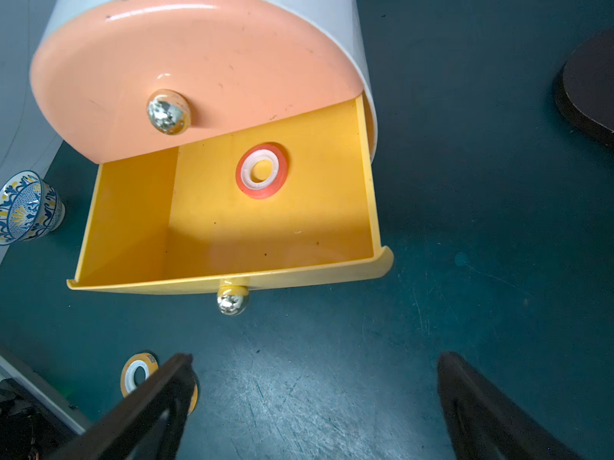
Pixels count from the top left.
Operator: Depth order question: does the surface at (156, 327) come after the surface at (171, 437) going away from the camera?
Robot: Yes.
Operator: Along the optical axis, what's the offset from the surface at (309, 88) to the surface at (479, 317)? Give it in centimeters.
Robot: 11.6 centimetres.
Operator: For this image, determine the depth of the surface at (292, 175). Give it in centimeters.
Robot: 24.5 centimetres.
Operator: Range to the surface at (135, 74)? Give it in centimeters.
Robot: 13.7 centimetres.
Operator: What's the distance from my viewpoint to the surface at (259, 117)? Give it in centimeters.
Robot: 16.3 centimetres.
